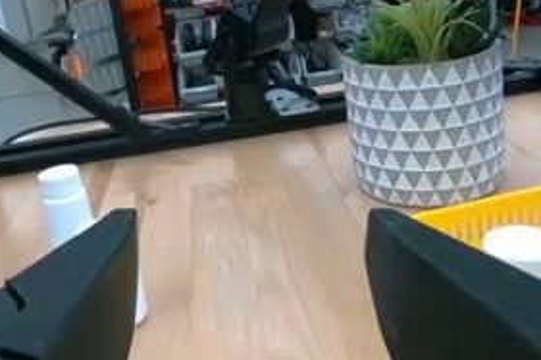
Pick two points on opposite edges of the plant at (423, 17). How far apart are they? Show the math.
True size ~ 9.5 cm
Endpoints: (366, 21), (485, 13)
Apparent size = sqrt((485 - 366)**2 + (21 - 13)**2) = 119 px
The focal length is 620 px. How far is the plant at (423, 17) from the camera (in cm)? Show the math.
Depth = focal length * true size / apparent size = 620 * 9.5 / 119 = 49.5 cm
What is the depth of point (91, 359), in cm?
7.5
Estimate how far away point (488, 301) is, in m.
0.07
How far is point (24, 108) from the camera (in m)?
3.60
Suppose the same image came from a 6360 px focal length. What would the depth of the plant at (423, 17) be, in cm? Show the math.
Depth = focal length * true size / apparent size = 6360 * 9.5 / 119 = 507.7 cm
